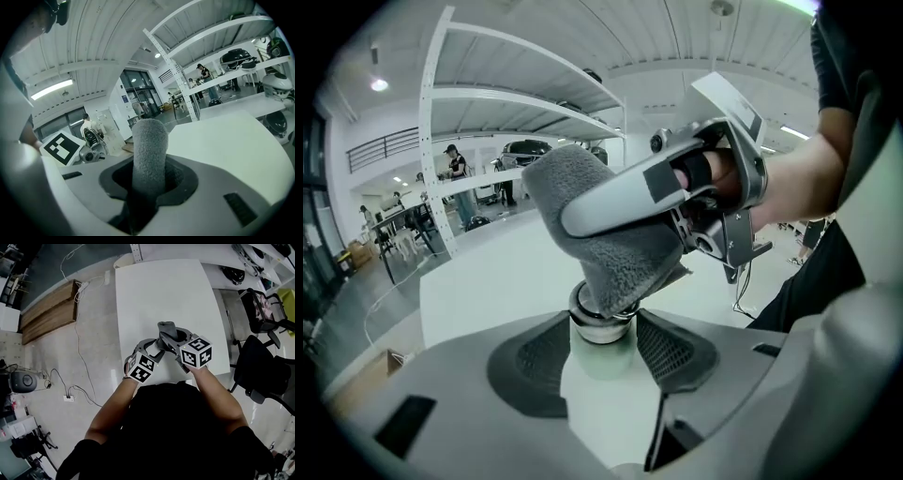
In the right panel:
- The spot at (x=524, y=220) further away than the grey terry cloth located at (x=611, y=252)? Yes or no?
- yes
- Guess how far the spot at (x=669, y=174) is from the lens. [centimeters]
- About 9.0 cm from the camera.
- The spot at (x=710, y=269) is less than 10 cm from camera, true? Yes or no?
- no
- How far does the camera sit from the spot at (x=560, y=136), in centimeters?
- The spot at (x=560, y=136) sits about 138.7 cm away.
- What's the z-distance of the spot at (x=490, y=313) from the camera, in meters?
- 0.222 m.
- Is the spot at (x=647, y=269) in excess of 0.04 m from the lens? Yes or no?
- yes
